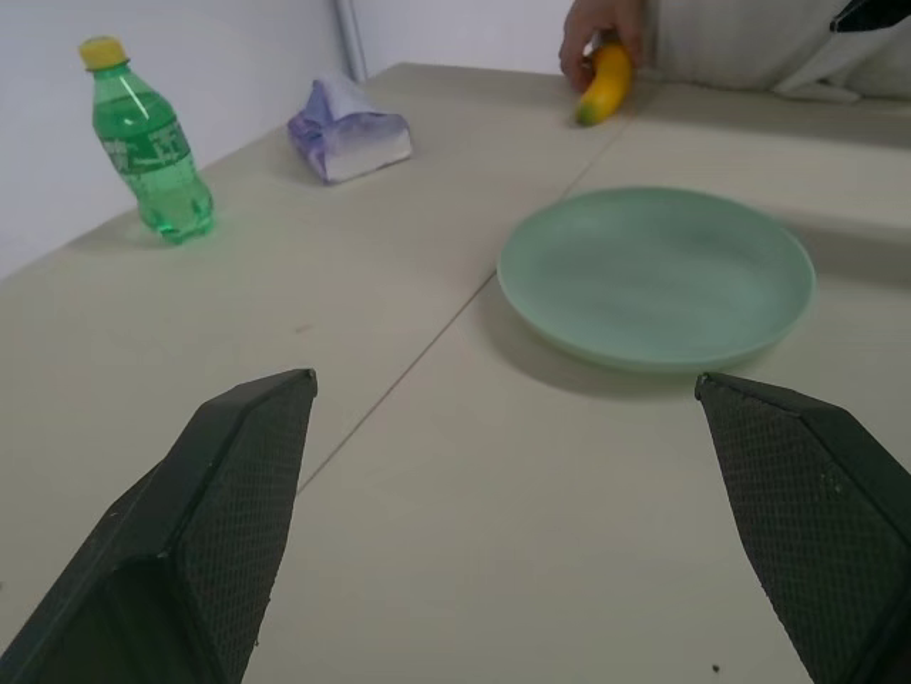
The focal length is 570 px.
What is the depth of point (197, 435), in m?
0.071
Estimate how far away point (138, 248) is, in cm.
53.8
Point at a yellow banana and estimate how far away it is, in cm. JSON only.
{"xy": [605, 83], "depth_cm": 60.6}
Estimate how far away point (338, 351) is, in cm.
38.5
